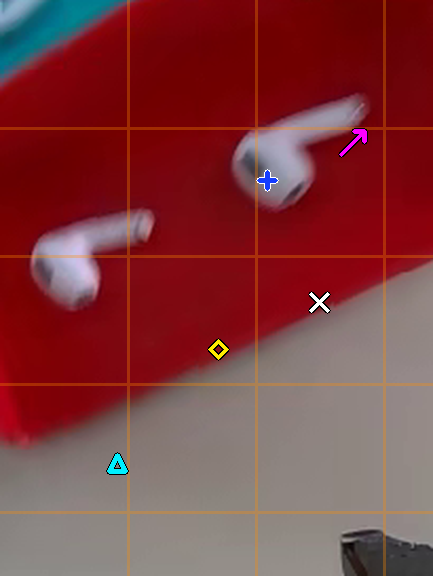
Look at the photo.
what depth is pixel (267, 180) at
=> 21.4cm
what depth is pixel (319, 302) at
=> 21.2cm
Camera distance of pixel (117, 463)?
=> 23.1cm
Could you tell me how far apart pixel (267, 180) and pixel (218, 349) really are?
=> 4.6cm
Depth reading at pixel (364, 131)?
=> 21.1cm
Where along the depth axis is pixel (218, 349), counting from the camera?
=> 22.2cm
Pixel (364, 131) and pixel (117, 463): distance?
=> 11.1cm
